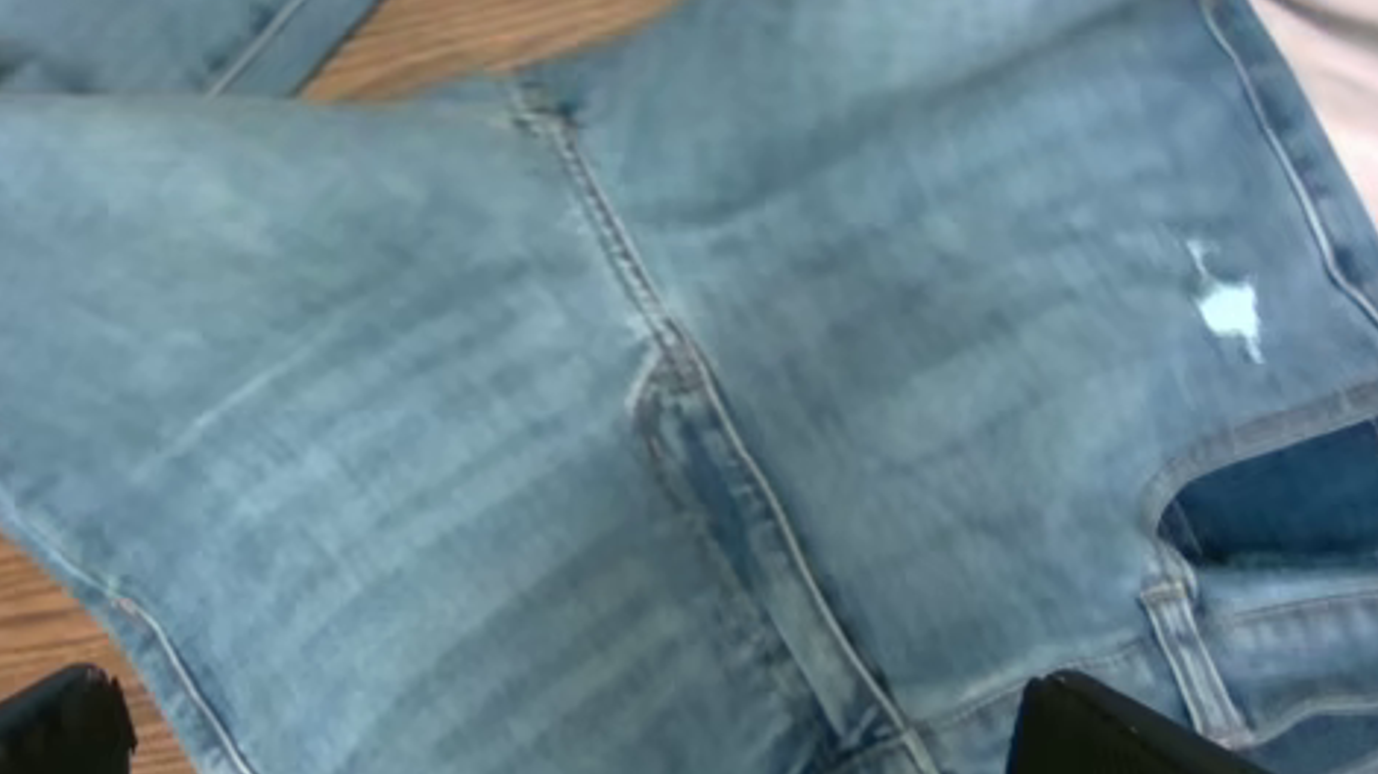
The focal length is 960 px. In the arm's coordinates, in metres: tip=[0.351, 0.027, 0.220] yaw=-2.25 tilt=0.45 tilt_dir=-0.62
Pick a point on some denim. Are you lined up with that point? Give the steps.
Denim: at (625, 408)
Spot straight below the gripper: (592, 489)
Offset right in the picture ≈ 0.010 m
Offset up in the picture ≈ 0.027 m
Picture right, in the arm's axes = (cos(yaw), sin(yaw)) = (cos(-2.25), sin(-2.25)) = (-0.628, -0.778)
Picture up, in the arm's axes = (-sin(yaw), cos(yaw)) = (0.778, -0.628)
Move = offset right × picture right + offset up × picture up = 0.010 × (-0.628, -0.778) + 0.027 × (0.778, -0.628) = (0.015, -0.025) m
Target = tip + move = (0.351, 0.027) + (0.015, -0.025) = (0.366, 0.002) m
Distance to move = √(0.015² + (-0.025)²) = 0.029 m
Lined up (within 0.02 m)? 0.029 ≥ 0.02, so no
